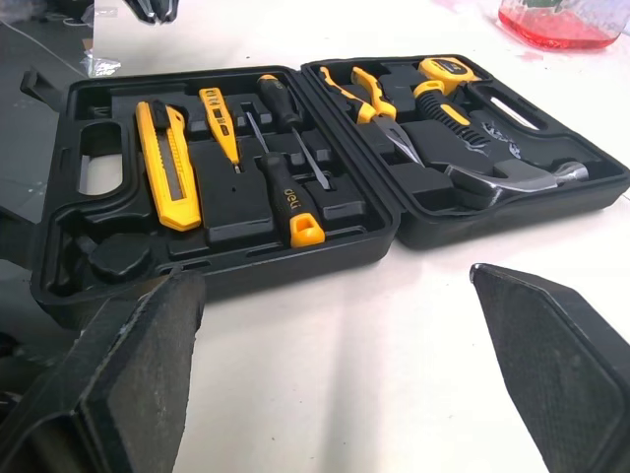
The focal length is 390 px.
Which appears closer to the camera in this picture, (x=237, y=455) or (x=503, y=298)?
(x=503, y=298)

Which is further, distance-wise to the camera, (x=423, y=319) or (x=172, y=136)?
(x=172, y=136)

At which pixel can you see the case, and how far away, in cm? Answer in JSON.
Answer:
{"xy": [58, 287], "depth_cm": 18.3}

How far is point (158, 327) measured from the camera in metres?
0.069

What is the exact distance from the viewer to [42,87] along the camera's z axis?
27.8 centimetres

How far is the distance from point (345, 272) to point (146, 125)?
175 mm

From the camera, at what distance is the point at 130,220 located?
220mm

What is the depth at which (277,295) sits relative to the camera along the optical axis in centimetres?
21.2

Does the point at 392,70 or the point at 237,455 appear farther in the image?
the point at 392,70

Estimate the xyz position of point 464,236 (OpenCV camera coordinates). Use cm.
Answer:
(9.6, 0.0, 24.4)

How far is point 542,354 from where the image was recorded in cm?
7.1

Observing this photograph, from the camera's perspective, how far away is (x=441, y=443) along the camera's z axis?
163 mm

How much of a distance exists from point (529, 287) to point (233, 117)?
272 millimetres

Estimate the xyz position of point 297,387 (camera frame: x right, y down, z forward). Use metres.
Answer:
(-0.007, 0.069, 0.178)

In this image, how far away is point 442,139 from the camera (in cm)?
29.3

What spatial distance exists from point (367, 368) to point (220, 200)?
0.128 meters

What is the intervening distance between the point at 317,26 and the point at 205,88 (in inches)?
10.65

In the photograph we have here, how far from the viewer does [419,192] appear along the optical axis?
24.7 cm
